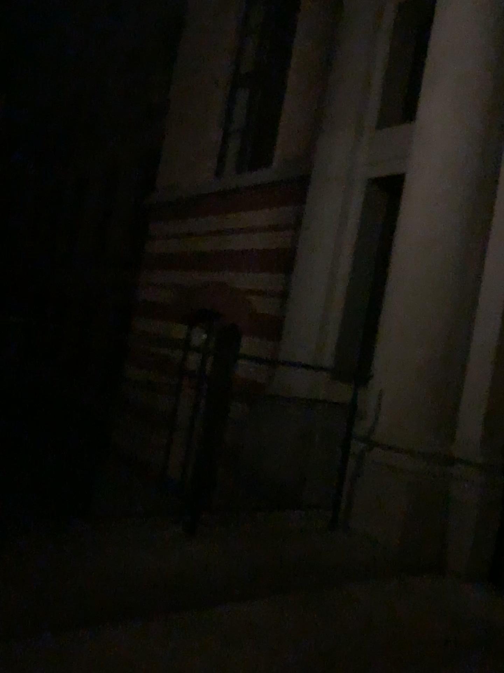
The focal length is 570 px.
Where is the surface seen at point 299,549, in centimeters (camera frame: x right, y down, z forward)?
(27, 123, 317)

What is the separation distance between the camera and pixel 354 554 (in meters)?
3.29

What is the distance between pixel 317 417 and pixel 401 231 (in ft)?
4.71

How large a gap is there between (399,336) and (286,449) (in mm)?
1134

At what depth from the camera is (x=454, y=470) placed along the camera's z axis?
3617 mm

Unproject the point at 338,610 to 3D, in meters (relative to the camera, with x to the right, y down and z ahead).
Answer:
(0.43, 1.37, 2.76)

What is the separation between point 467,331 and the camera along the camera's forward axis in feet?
12.7

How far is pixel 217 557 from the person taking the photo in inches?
111

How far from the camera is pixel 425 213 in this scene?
12.5 ft

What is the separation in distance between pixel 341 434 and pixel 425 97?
7.84 ft

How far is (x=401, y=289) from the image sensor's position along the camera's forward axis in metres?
3.90

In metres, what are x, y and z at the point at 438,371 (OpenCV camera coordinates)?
(1.24, 0.27, 3.73)

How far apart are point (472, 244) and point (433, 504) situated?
172 centimetres

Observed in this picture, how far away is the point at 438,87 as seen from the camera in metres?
3.89

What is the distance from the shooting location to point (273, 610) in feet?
8.67

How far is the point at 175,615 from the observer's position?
8.01 feet
